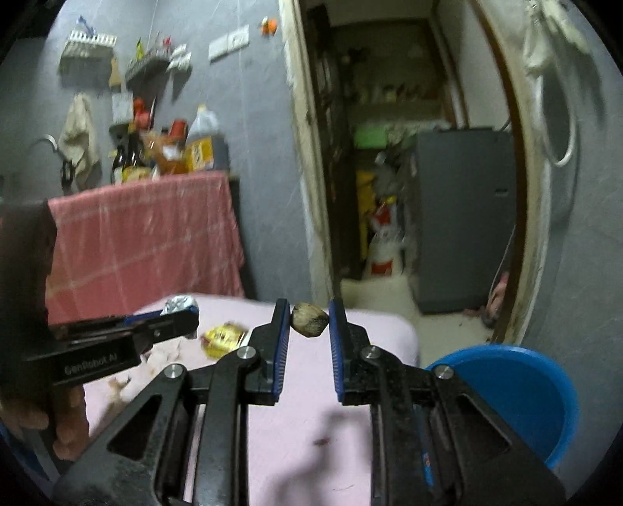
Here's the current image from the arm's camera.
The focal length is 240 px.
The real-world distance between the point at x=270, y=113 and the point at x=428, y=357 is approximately 1037 millimeters.
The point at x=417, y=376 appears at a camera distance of 66 millimeters.
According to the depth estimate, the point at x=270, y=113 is 631 millimeters from the camera.
